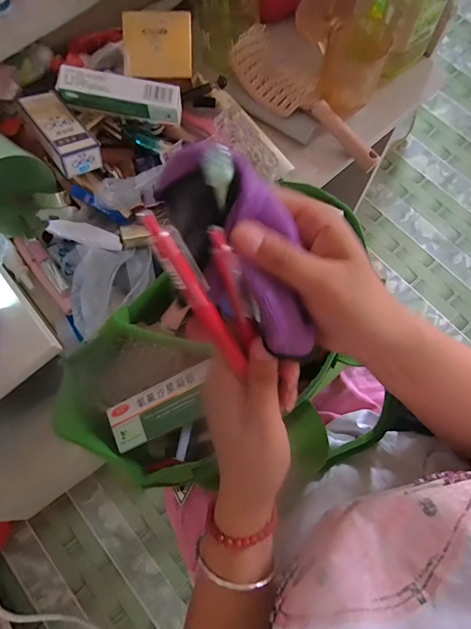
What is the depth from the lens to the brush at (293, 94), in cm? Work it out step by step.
Edges: (264, 25), (366, 172)
Real size across the line of sight ≈ 23.4 cm
Size in the image = sqrt((366 - 264)^2 + (172 - 25)^2) = 179 px
Focal length ≈ 370 px
Depth = focal length * real size / size in the image = 370 * 23.4 / 179 = 48.4 cm
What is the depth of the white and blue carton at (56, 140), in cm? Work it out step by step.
Edges: (33, 95), (89, 172)
Real size across the line of sight ≈ 10.9 cm
Size in the image = sqrt((89 - 33)^2 + (172 - 95)^2) = 95 px
Depth = focal length * real size / size in the image = 370 * 10.9 / 95 = 42.5 cm
